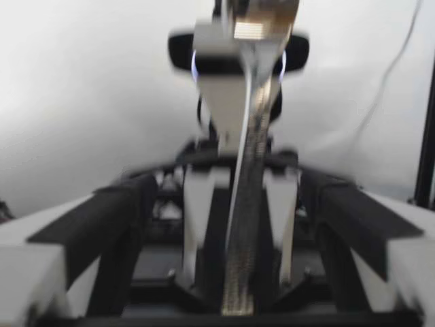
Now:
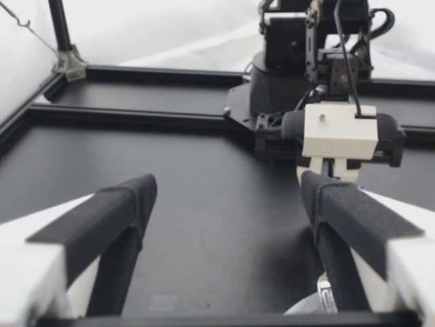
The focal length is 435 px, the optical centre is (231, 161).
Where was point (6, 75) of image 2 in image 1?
out of view
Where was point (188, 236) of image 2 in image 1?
out of view
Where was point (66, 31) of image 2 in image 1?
out of view
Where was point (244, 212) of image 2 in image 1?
out of view
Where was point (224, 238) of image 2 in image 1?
out of view
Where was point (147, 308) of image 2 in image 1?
out of view
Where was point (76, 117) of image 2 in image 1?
out of view
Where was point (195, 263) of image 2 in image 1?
out of view
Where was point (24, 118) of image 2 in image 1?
out of view
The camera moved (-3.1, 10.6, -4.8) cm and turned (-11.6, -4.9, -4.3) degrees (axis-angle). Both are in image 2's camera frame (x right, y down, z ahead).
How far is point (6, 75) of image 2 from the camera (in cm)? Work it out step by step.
Match in image 1: out of view, so can't triangulate
Depth by eye ≈ 67.1 cm
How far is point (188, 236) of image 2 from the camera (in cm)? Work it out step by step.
Match in image 1: out of view, so can't triangulate
Depth by eye ≈ 48.2 cm
